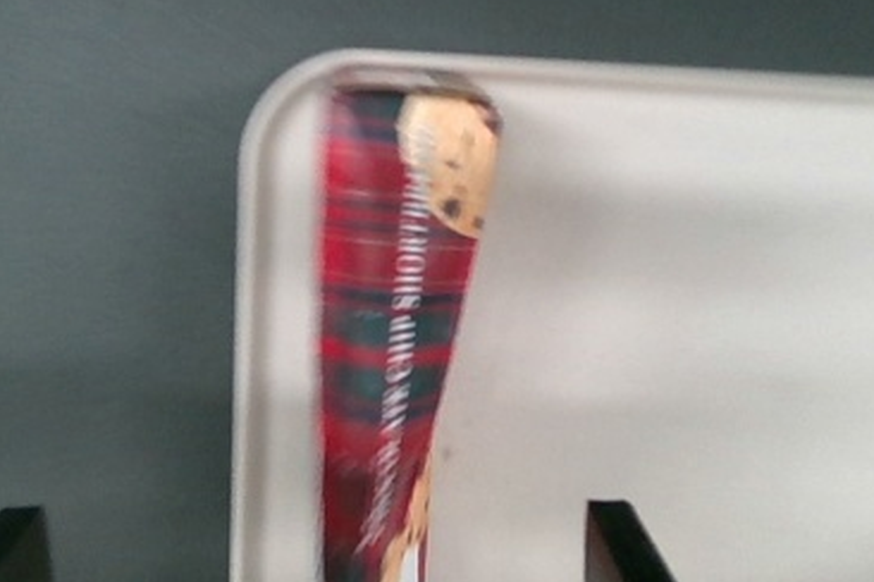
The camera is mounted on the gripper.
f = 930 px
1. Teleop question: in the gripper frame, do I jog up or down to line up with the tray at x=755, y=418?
down
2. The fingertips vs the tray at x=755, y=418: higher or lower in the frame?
lower
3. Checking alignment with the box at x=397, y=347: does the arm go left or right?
right
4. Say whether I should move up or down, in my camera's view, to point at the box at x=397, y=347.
up
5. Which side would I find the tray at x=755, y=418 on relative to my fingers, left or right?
right
